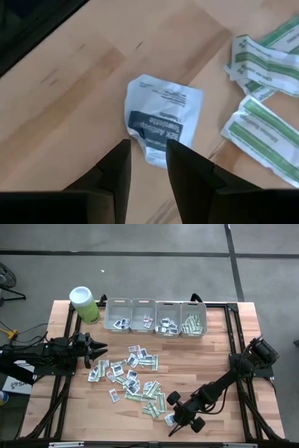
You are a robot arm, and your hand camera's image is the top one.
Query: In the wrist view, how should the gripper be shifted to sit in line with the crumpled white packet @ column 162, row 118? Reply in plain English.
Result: That's 0.009 metres to the right and 0.007 metres up.
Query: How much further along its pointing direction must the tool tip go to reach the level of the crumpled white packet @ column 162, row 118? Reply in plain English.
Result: Roughly 0.023 metres ahead of the tips.
